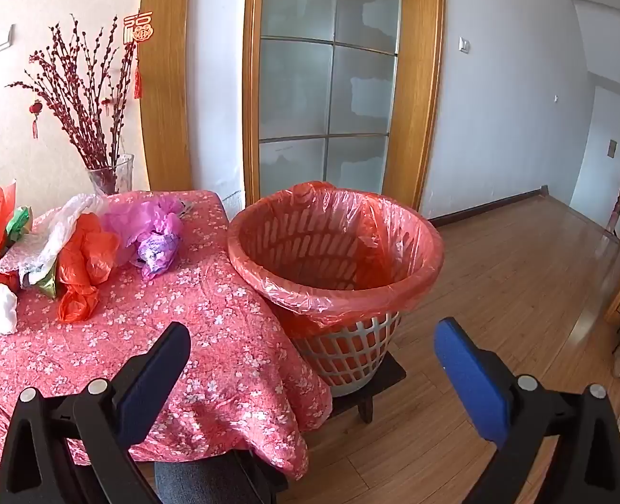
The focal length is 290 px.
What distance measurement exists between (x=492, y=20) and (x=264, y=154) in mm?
1745

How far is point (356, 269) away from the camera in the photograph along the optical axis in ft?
1.766

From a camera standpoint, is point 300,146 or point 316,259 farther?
point 300,146

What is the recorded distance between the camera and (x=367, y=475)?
666 millimetres

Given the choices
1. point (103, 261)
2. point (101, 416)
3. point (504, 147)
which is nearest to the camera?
point (101, 416)

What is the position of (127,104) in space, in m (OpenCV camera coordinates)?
(-0.597, -0.472, 0.733)

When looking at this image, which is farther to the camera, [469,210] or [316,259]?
[469,210]

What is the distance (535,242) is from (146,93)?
256.7cm

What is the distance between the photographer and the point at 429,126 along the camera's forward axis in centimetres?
137.6

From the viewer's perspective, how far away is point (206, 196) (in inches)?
19.15

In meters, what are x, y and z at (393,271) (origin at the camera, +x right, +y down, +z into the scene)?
(0.138, 0.033, 0.472)

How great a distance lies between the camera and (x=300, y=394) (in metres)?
0.276

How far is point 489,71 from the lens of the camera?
1.378m

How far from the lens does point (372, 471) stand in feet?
2.216

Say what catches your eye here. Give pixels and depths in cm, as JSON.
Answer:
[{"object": "lined basket", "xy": [338, 262], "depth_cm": 54.6}]

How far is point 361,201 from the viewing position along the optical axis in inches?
19.05

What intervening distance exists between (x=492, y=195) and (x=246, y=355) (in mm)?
2512

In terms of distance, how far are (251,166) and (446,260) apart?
118.5 cm
